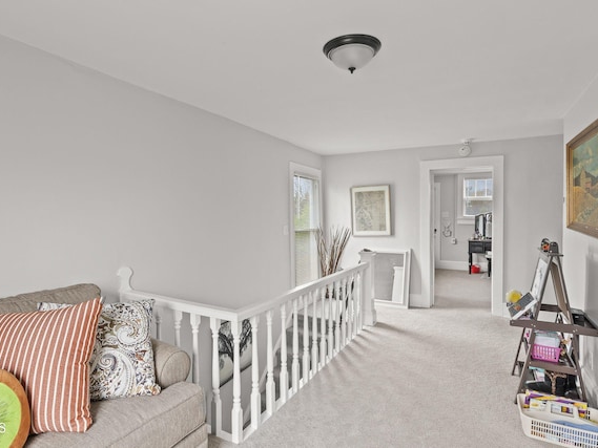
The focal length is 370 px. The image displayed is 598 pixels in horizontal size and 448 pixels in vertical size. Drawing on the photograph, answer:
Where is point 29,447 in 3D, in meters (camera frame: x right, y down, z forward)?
(-0.97, 0.80, 1.30)

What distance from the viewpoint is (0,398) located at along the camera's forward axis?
1284 millimetres

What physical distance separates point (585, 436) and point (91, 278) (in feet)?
9.75

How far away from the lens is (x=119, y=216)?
2.46 m

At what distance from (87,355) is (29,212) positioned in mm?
957

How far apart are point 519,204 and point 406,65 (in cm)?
313

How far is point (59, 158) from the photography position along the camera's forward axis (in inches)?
83.2

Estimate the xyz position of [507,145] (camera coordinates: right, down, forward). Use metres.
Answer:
(2.56, -0.97, 4.67)

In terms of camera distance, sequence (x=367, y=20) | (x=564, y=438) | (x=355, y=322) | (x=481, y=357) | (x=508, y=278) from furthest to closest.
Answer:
(x=508, y=278)
(x=355, y=322)
(x=481, y=357)
(x=564, y=438)
(x=367, y=20)

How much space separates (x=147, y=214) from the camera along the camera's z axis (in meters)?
2.67

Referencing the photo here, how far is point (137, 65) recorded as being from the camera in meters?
2.25

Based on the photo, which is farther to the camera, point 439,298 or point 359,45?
point 439,298

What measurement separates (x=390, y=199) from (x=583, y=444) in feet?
11.9

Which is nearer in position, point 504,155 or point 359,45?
point 359,45

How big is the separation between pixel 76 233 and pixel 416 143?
4.12 meters

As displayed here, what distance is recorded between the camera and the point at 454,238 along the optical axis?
27.1ft

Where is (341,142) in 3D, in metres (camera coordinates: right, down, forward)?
(0.53, -1.03, 4.70)

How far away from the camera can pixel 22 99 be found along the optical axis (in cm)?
194

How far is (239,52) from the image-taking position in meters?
2.10

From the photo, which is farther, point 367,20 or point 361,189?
point 361,189

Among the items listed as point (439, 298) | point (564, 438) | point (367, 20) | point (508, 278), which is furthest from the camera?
point (439, 298)

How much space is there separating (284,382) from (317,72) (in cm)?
209

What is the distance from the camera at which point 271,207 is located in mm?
4285
